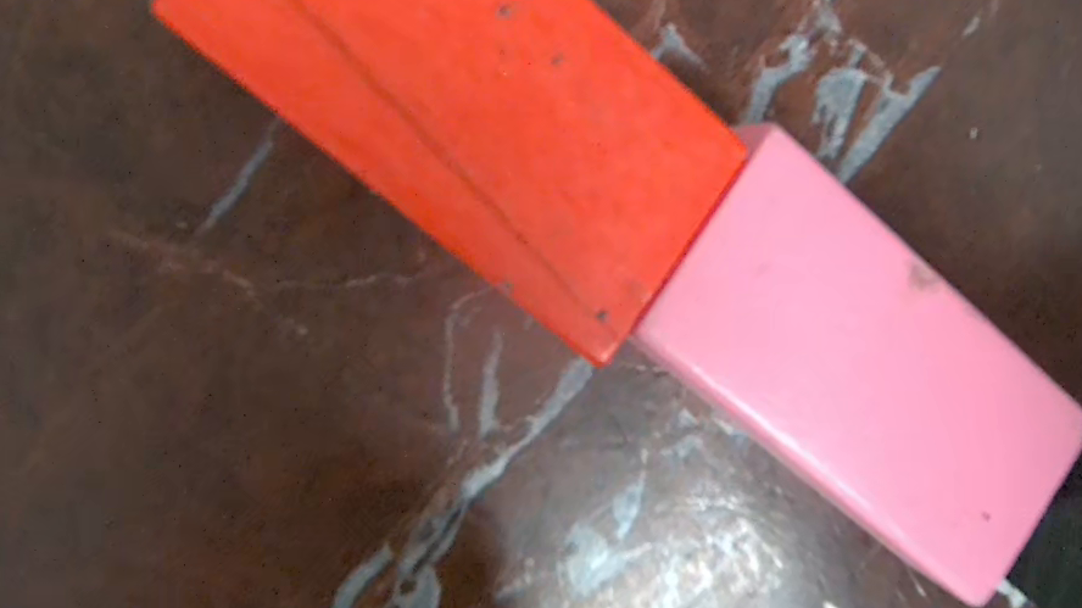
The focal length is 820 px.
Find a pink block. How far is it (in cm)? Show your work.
Pixel: (806, 319)
Opposite edges: (786, 462), (937, 275)
Apparent span = sqrt((937 - 786)**2 + (462 - 275)**2) = 240 px
Physical span ~ 2.9 cm
Distance from the camera = focal length * physical span / apparent span = 820 * 2.9 / 240 = 9.9 cm
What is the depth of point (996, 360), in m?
0.104
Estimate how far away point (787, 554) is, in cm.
11.6
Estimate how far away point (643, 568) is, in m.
0.111
